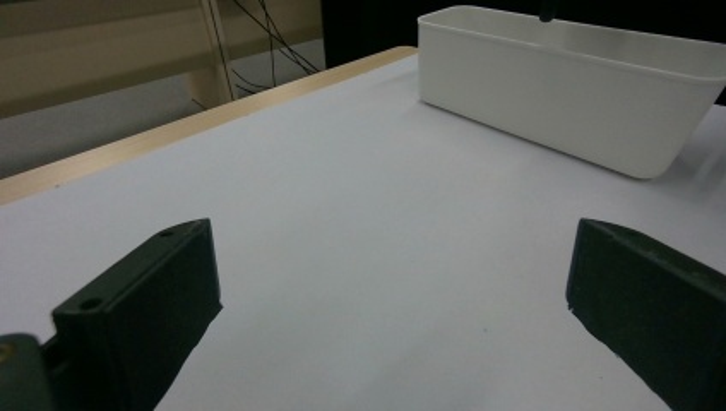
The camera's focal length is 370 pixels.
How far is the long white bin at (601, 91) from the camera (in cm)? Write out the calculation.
Physical span: about 25.9 cm
Opposite edges: (421, 71), (703, 114)
Apparent span = sqrt((703 - 421)^2 + (114 - 71)^2) = 285 px
Depth = focal length * physical span / apparent span = 370 * 25.9 / 285 = 33.6 cm
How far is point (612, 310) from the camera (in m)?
0.081
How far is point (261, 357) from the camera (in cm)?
20.9
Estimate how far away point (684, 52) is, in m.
0.329
